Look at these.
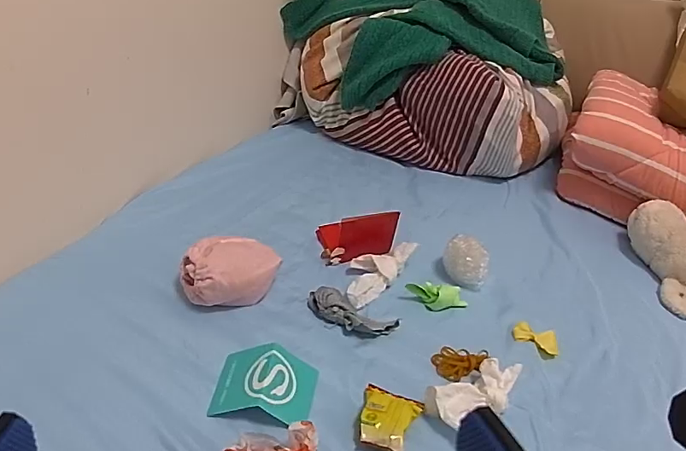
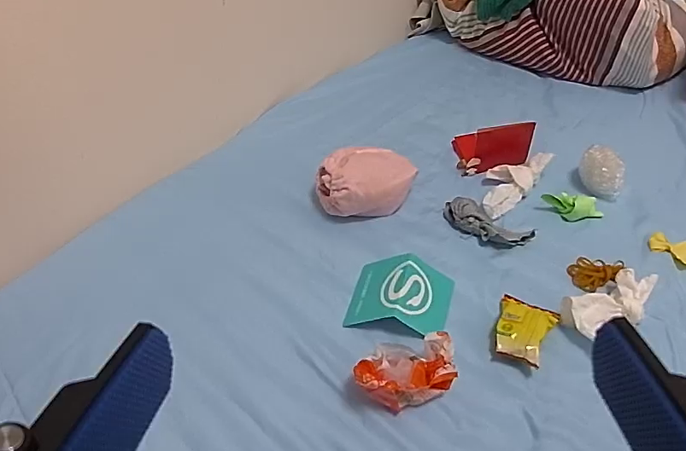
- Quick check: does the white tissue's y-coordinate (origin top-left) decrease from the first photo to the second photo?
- yes
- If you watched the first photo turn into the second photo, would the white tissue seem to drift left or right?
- right
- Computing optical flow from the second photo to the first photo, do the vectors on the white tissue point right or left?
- left
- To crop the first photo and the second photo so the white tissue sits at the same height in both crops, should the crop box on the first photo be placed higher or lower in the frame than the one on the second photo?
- lower
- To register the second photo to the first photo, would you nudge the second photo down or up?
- down
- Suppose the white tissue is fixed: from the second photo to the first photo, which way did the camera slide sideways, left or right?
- right
